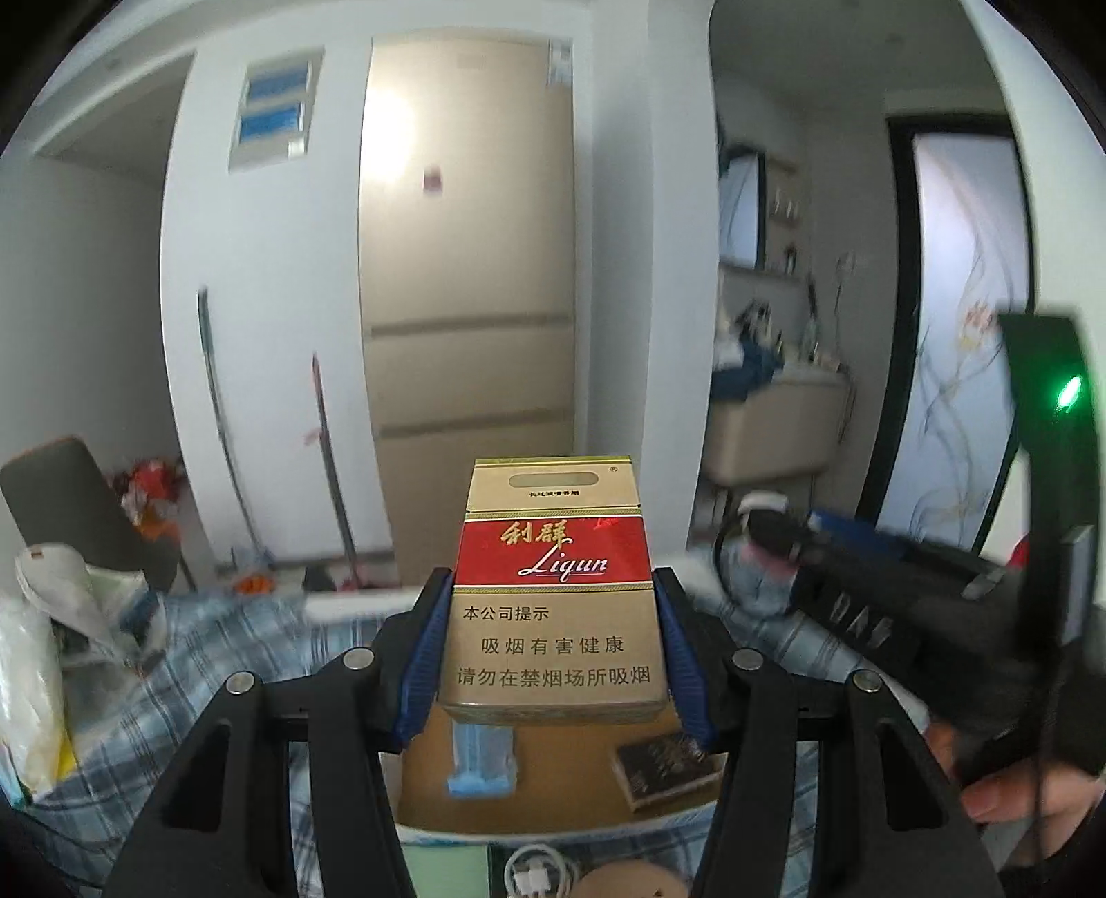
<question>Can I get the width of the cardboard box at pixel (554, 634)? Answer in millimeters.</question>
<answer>53 mm.</answer>
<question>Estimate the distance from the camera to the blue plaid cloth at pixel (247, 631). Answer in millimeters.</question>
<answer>314 mm.</answer>
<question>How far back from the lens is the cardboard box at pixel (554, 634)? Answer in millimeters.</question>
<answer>99 mm.</answer>
